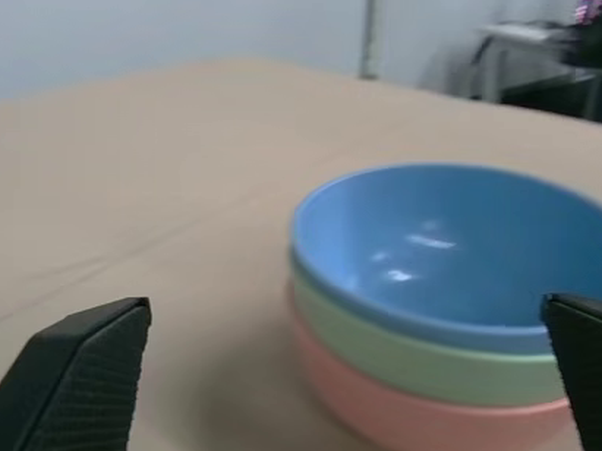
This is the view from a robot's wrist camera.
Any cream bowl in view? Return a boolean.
false
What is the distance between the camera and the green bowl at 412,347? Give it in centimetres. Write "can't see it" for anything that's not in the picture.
The distance between the camera and the green bowl at 412,347 comes out to 18.7 centimetres.
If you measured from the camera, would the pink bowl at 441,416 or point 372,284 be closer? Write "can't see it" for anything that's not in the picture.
In this photo, of the pink bowl at 441,416 and point 372,284, the one closer to the camera is the pink bowl at 441,416.
